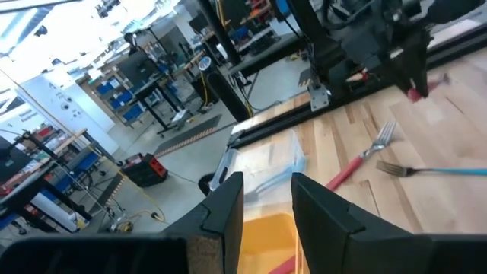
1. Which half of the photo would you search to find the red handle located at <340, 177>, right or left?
right
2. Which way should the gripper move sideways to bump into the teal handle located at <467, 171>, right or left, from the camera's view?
right
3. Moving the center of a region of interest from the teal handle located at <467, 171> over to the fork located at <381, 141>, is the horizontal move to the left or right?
left
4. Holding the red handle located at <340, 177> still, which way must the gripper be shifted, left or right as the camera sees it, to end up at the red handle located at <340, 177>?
right
